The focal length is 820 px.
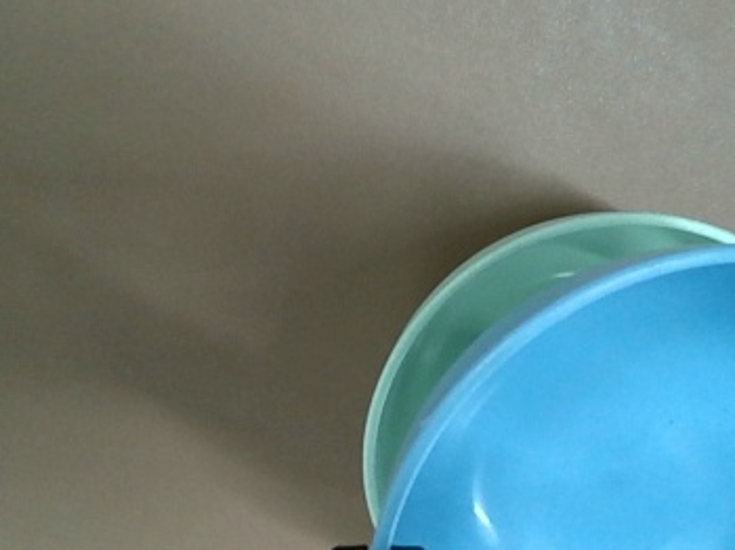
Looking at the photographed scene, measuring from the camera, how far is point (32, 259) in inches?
9.97

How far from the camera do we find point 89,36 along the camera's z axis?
0.776 feet

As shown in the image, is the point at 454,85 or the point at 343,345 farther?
the point at 343,345

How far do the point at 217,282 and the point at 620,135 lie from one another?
132mm

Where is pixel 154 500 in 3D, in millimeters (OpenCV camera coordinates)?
(-71, 76, 276)

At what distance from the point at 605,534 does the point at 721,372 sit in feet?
0.147

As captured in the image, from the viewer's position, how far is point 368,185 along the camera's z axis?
0.249 meters

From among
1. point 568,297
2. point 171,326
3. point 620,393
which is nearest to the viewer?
point 568,297

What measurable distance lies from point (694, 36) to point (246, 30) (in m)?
0.132

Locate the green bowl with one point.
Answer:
[475, 324]

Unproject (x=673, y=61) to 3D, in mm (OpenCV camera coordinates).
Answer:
(92, -64, 240)

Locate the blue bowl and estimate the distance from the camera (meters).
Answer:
(717, 509), 0.172 meters

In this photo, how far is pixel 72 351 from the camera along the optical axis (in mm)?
262

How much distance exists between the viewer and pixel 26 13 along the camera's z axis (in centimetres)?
23.5

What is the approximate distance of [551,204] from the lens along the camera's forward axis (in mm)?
251

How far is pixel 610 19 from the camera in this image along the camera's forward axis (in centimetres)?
23.7

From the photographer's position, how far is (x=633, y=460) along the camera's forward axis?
17.1cm

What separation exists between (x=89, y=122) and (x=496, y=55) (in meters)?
0.120

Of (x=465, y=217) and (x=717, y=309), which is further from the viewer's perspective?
(x=465, y=217)
